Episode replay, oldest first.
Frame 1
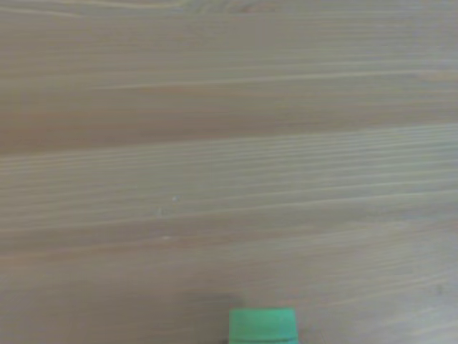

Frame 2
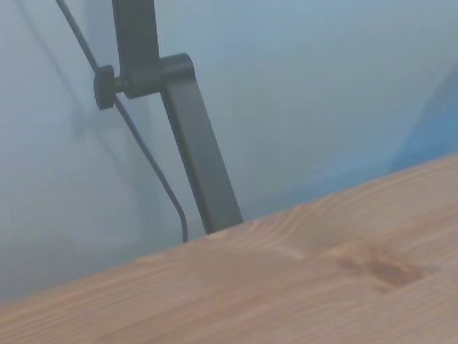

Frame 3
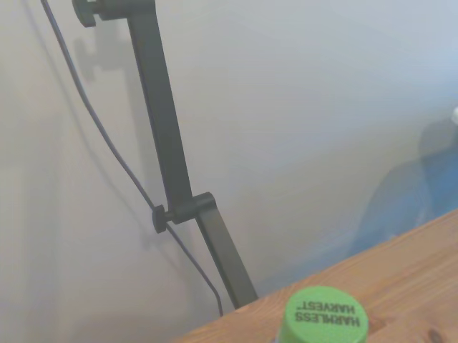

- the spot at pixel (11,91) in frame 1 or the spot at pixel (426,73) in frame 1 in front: spot at pixel (11,91) in frame 1
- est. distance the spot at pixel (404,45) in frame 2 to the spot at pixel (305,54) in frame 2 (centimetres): 16.2
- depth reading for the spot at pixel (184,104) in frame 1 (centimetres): 24.3
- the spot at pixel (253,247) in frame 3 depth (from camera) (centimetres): 85.5
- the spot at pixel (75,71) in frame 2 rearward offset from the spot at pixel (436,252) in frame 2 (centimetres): 22.5
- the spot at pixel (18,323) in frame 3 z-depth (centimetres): 65.7
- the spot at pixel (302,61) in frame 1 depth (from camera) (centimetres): 26.0
